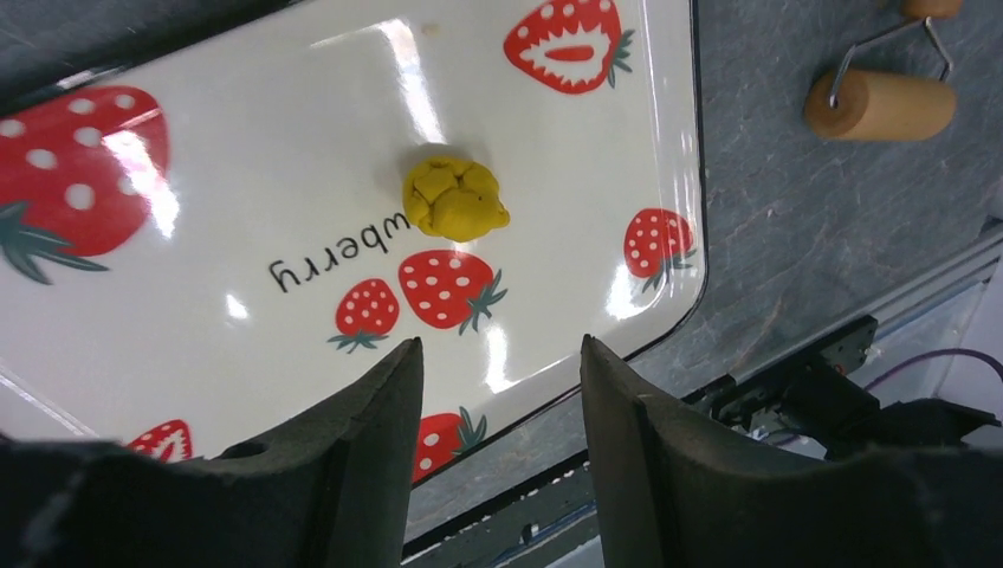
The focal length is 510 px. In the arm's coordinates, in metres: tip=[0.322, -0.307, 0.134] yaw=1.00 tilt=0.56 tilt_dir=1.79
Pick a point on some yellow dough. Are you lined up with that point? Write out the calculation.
Yellow dough: at (454, 207)
Spot straight below the gripper: (419, 236)
Gap right in the picture: about 0.014 m
Gap up in the picture: about 0.014 m
Picture right, in the arm's axes = (cos(yaw), sin(yaw)) = (cos(1.00), sin(1.00)) = (0.540, 0.841)
Picture up, in the arm's axes = (-sin(yaw), cos(yaw)) = (-0.841, 0.540)
Move = gap right * picture right + gap up * picture up = 0.014 * (0.540, 0.841) + 0.014 * (-0.841, 0.540) = (-0.004, 0.019) m
Goal = tip + move = (0.322, -0.307) + (-0.004, 0.019) = (0.318, -0.288) m
Distance to move = sqrt((-0.004)^2 + 0.019^2) = 0.019 m
Lined up (within 0.02 m)? 0.019 < 0.02, so yes
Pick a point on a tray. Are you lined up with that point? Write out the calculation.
Tray: at (220, 271)
Spot straight below the gripper: (419, 236)
Gap right in the picture: about -0.082 m
Gap up in the picture: about -0.011 m
Picture right, in the arm's axes = (cos(yaw), sin(yaw)) = (cos(1.00), sin(1.00)) = (0.540, 0.841)
Picture up, in the arm's axes = (-sin(yaw), cos(yaw)) = (-0.841, 0.540)
Move = gap right * picture right + gap up * picture up = -0.082 * (0.540, 0.841) + (-0.011) * (-0.841, 0.540) = (-0.035, -0.075) m
Goal = tip + move = (0.322, -0.307) + (-0.035, -0.075) = (0.287, -0.382) m
Distance to move = sqrt((-0.035)^2 + (-0.075)^2) = 0.083 m
Lined up (within 0.02 m)? 0.083 >= 0.02, so no
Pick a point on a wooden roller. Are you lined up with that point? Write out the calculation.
Wooden roller: at (893, 107)
Spot straight below the gripper: (419, 236)
Gap right in the picture: about 0.295 m
Gap up in the picture: about 0.037 m
Picture right, in the arm's axes = (cos(yaw), sin(yaw)) = (cos(1.00), sin(1.00)) = (0.540, 0.841)
Picture up, in the arm's axes = (-sin(yaw), cos(yaw)) = (-0.841, 0.540)
Move = gap right * picture right + gap up * picture up = 0.295 * (0.540, 0.841) + 0.037 * (-0.841, 0.540) = (0.128, 0.268) m
Goal = tip + move = (0.322, -0.307) + (0.128, 0.268) = (0.450, -0.039) m
Distance to move = sqrt(0.128^2 + 0.268^2) = 0.297 m
Lined up (within 0.02 m)? 0.297 >= 0.02, so no
